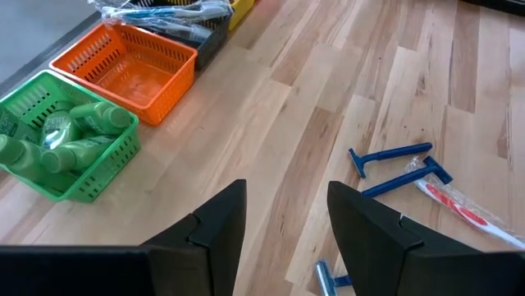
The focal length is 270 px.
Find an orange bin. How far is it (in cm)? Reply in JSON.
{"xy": [134, 66], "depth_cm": 40.6}
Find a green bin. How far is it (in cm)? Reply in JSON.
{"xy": [47, 89], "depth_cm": 33.0}
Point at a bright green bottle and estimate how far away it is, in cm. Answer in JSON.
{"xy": [101, 117], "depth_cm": 27.9}
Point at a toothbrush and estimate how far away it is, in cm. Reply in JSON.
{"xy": [472, 218], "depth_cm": 30.6}
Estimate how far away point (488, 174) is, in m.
0.34
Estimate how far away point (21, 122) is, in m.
0.30
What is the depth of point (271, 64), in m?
0.43
